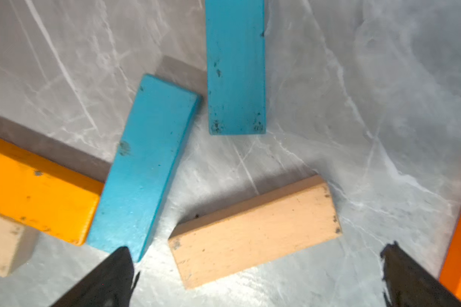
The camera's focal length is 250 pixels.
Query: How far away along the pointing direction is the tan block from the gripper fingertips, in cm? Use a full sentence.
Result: The fingertips would draw level with the tan block after a forward move of 3.4 cm.
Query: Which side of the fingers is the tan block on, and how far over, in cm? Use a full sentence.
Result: Taken left-right from the claw, the tan block is located 0.3 cm left.
